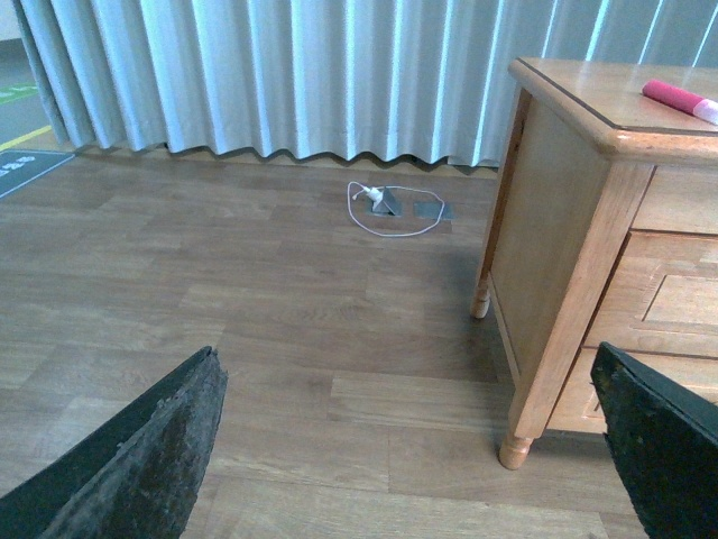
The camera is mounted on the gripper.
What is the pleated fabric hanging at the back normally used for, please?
Covering or screening off an area

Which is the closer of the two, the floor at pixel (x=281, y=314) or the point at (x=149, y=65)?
The floor at pixel (x=281, y=314)

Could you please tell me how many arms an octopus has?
An octopus has eight arms.

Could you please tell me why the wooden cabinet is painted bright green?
The wooden cabinet isn't bright green; it has a light brown wood finish.

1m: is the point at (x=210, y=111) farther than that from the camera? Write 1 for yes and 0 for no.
1

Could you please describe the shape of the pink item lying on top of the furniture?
Long and cylindrical

